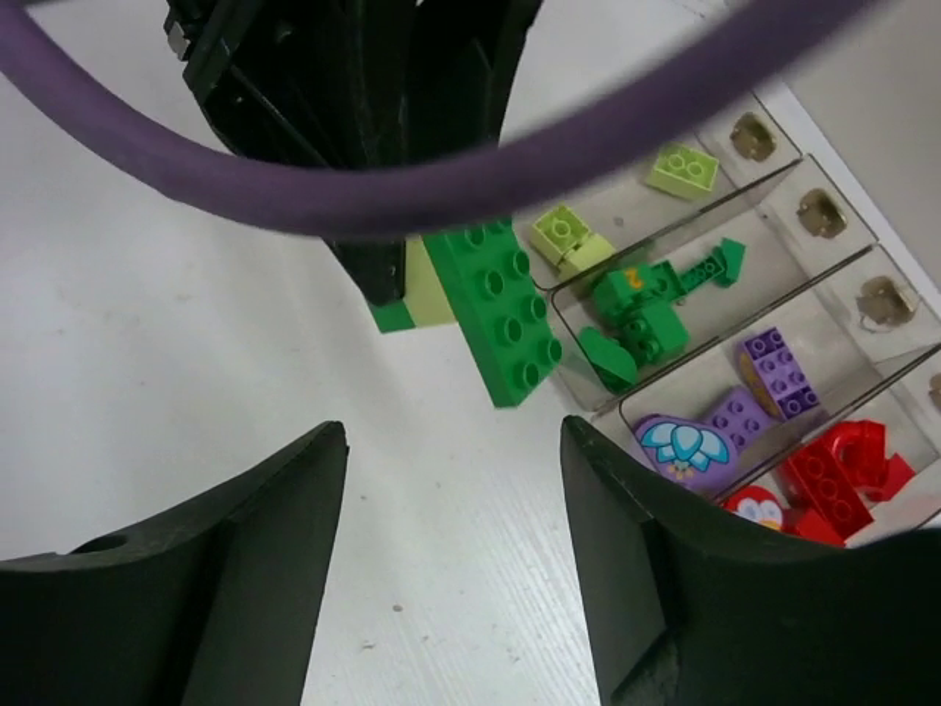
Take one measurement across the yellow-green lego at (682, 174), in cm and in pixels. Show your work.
True size ≈ 3.9 cm
Endpoints: (675, 196), (692, 149)
Apparent size = √((692 − 675)² + (196 − 149)²) = 50 px
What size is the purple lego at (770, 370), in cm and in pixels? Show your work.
True size ≈ 6.1 cm
Endpoints: (752, 339), (796, 415)
Apparent size = √((796 − 752)² + (415 − 339)²) = 88 px
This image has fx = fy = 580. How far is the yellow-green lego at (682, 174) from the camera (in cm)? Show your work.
Depth = focal length × true size / apparent size = 580 × 3.9 / 50 = 45.2 cm
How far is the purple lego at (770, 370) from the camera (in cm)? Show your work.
Depth = focal length × true size / apparent size = 580 × 6.1 / 88 = 40.2 cm
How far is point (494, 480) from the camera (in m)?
0.387
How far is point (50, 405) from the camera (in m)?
0.370
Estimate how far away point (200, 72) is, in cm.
15.9
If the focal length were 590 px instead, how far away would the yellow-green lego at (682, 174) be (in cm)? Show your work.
Depth = focal length × true size / apparent size = 590 × 3.9 / 50 = 46.0 cm
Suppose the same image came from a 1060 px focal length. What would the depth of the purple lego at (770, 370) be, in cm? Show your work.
Depth = focal length × true size / apparent size = 1060 × 6.1 / 88 = 73.5 cm
